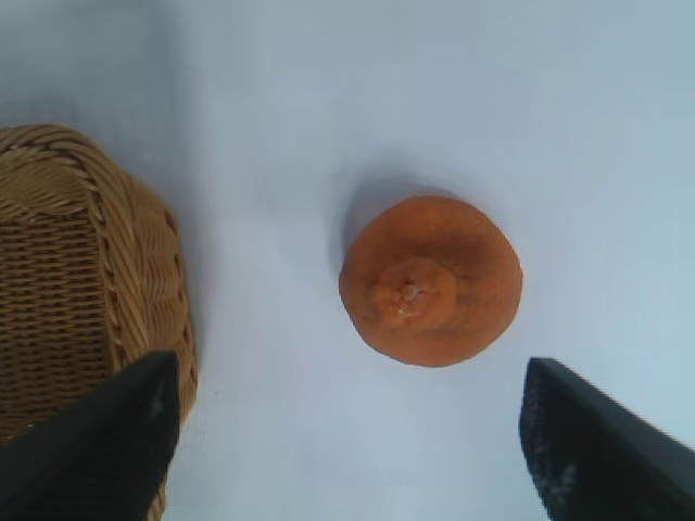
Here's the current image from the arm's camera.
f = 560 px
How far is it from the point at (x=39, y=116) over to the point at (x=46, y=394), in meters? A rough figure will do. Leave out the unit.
0.17
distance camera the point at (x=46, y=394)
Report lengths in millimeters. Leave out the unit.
343
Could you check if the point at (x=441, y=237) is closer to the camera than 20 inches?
yes
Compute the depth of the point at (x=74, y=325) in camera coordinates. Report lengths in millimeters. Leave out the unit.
333
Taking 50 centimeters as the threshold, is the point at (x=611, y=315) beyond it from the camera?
no
